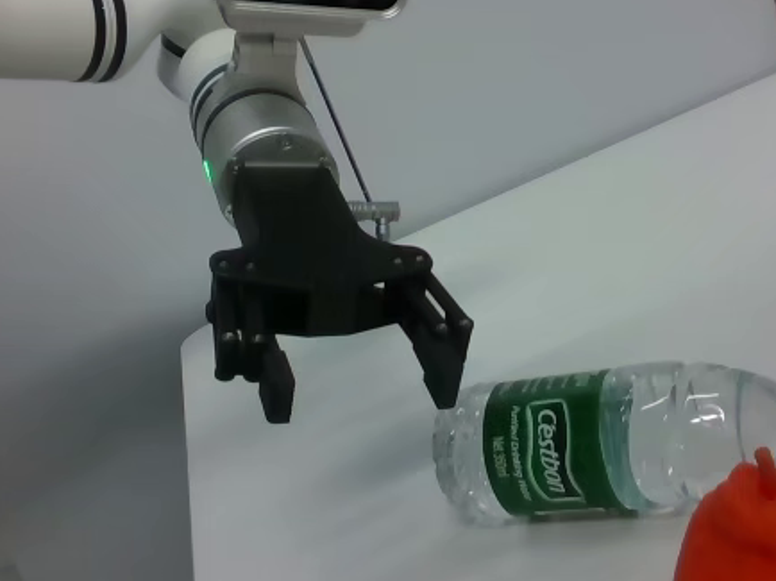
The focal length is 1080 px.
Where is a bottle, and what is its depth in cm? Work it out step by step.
Pixel: (633, 442)
Edges: (643, 363), (660, 514)
Apparent span = √((660 - 643)² + (514 - 363)²) = 152 px
True span ≈ 6.2 cm
Depth = focal length · true span / apparent span = 1080 · 6.2 / 152 = 44.1 cm
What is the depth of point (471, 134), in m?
0.920
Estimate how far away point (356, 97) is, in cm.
88.6
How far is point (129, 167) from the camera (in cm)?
84.6
